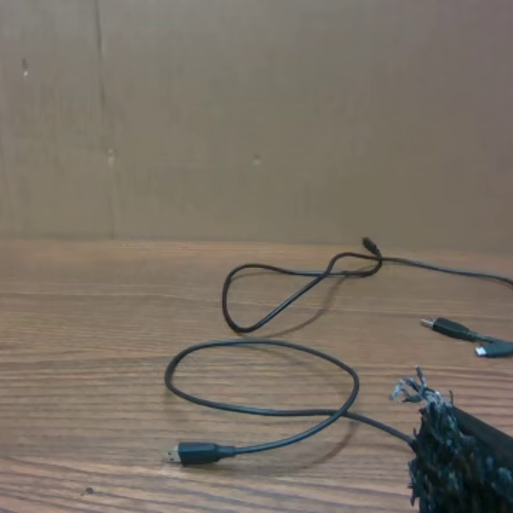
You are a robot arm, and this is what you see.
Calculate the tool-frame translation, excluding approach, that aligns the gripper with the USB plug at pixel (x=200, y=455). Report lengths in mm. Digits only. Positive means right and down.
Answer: (2, 173)
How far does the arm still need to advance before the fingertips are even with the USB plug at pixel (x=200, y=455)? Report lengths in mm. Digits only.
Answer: 148
